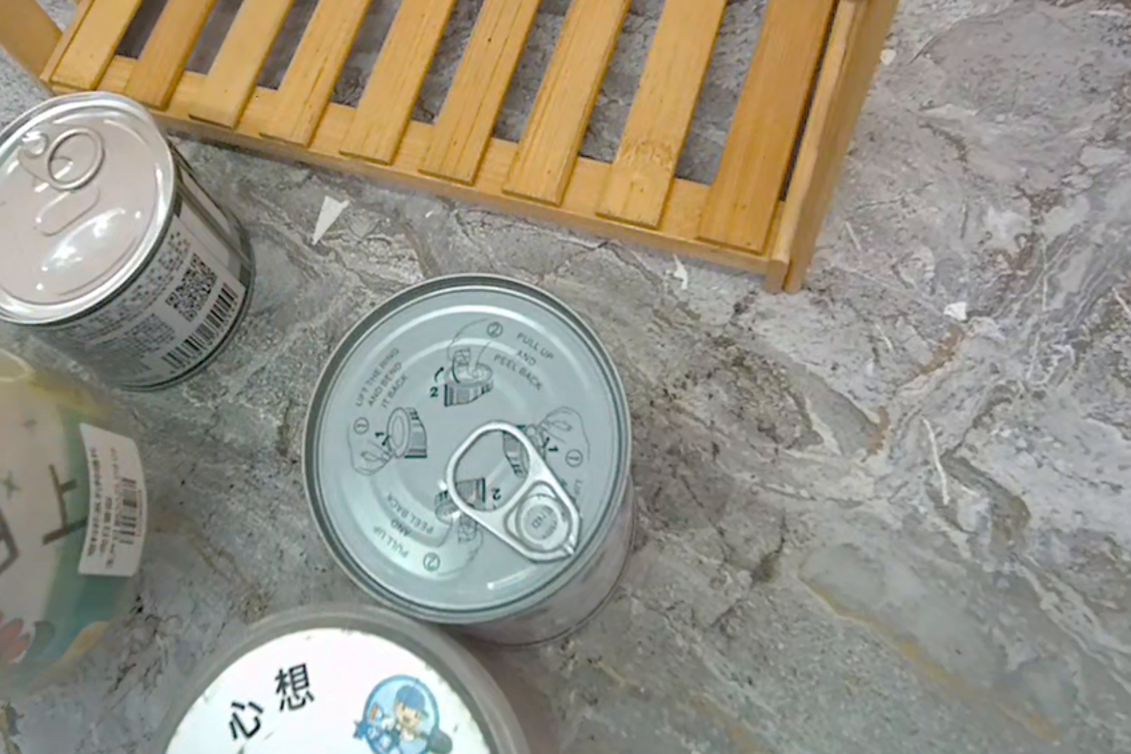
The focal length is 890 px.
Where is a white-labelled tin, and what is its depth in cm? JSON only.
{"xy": [100, 247], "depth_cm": 27.2}
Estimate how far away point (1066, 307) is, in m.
0.261
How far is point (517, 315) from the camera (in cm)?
21.1
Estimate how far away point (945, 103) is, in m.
0.289
